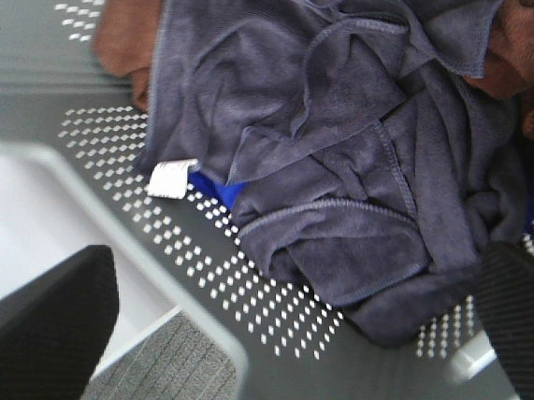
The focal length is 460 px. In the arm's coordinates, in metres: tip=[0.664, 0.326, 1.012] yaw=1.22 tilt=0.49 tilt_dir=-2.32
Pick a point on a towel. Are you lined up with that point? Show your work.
Towel: pixel (327, 138)
Going straight down, the gripper lands at: (428, 156)
Offset right in the picture ≈ -0.075 m
Offset up in the picture ≈ 0.004 m
Picture right, in the arm's axes = (cos(yaw), sin(yaw)) = (cos(1.22), sin(1.22)) = (0.344, 0.939)
Picture up, in the arm's axes = (-sin(yaw), cos(yaw)) = (-0.939, 0.344)
Move = offset right * picture right + offset up * picture up = -0.075 * (0.344, 0.939) + 0.004 * (-0.939, 0.344) = (-0.030, -0.069) m
Target = tip + move = (0.664, 0.326) + (-0.030, -0.069) = (0.634, 0.257) m
Distance to move = sqrt((-0.030)^2 + (-0.069)^2) = 0.075 m
Lined up (within 0.02 m)? 0.075 >= 0.02, so no
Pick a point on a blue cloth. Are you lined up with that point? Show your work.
Blue cloth: pixel (220, 192)
Going straight down, the gripper lands at: (428, 156)
Offset right in the picture ≈ -0.157 m
Offset up in the picture ≈ -0.043 m
Picture right, in the arm's axes = (cos(yaw), sin(yaw)) = (cos(1.22), sin(1.22)) = (0.344, 0.939)
Picture up, in the arm's axes = (-sin(yaw), cos(yaw)) = (-0.939, 0.344)
Move = offset right * picture right + offset up * picture up = -0.157 * (0.344, 0.939) + (-0.043) * (-0.939, 0.344) = (-0.014, -0.162) m
Target = tip + move = (0.664, 0.326) + (-0.014, -0.162) = (0.650, 0.164) m
Distance to move = sqrt((-0.014)^2 + (-0.162)^2) = 0.163 m
Lined up (within 0.02 m)? 0.163 >= 0.02, so no
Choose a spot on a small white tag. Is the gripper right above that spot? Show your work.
Small white tag: pixel (170, 178)
Going straight down, the gripper lands at: (428, 156)
Offset right in the picture ≈ -0.169 m
Offset up in the picture ≈ -0.025 m
Picture right, in the arm's axes = (cos(yaw), sin(yaw)) = (cos(1.22), sin(1.22)) = (0.344, 0.939)
Picture up, in the arm's axes = (-sin(yaw), cos(yaw)) = (-0.939, 0.344)
Move = offset right * picture right + offset up * picture up = -0.169 * (0.344, 0.939) + (-0.025) * (-0.939, 0.344) = (-0.035, -0.167) m
Target = tip + move = (0.664, 0.326) + (-0.035, -0.167) = (0.629, 0.159) m
Distance to move = sqrt((-0.035)^2 + (-0.167)^2) = 0.171 m
Lined up (within 0.02 m)? 0.171 >= 0.02, so no
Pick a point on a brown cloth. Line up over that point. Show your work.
Brown cloth: pixel (126, 27)
Going straight down, the gripper lands at: (428, 156)
Offset right in the picture ≈ -0.238 m
Offset up in the picture ≈ 0.083 m
Picture right, in the arm's axes = (cos(yaw), sin(yaw)) = (cos(1.22), sin(1.22)) = (0.344, 0.939)
Picture up, in the arm's axes = (-sin(yaw), cos(yaw)) = (-0.939, 0.344)
Move = offset right * picture right + offset up * picture up = -0.238 * (0.344, 0.939) + 0.083 * (-0.939, 0.344) = (-0.160, -0.195) m
Target = tip + move = (0.664, 0.326) + (-0.160, -0.195) = (0.504, 0.131) m
Distance to move = sqrt((-0.160)^2 + (-0.195)^2) = 0.252 m
Already lined up (within 0.02 m)? 0.252 >= 0.02, so no
